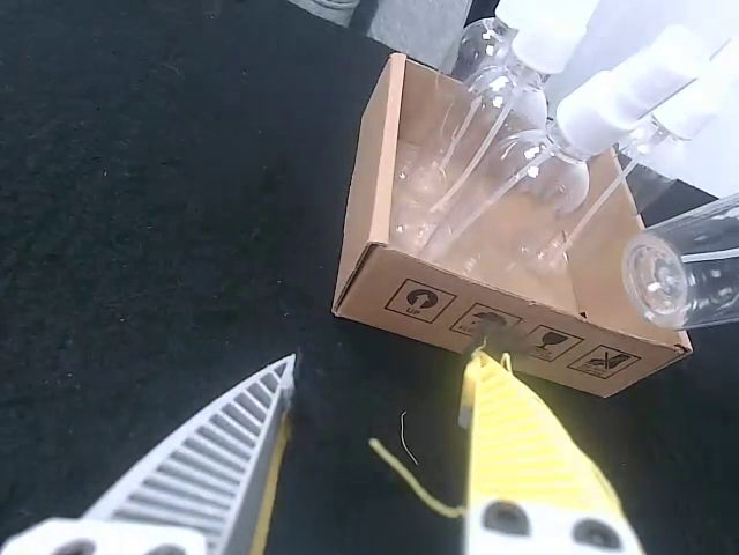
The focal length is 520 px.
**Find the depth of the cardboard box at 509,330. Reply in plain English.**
That's 8.8 in.

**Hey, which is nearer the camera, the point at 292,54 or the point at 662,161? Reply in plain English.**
The point at 662,161 sits closer.

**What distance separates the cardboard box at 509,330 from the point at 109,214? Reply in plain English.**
Roughly 7.0 in in a straight line.

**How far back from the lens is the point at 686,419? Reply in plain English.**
Roughly 11.0 in.

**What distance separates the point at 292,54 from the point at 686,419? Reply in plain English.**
About 12.4 in, straight-line.

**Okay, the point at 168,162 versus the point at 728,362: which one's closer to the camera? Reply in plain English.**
The point at 168,162 is nearer the lens.

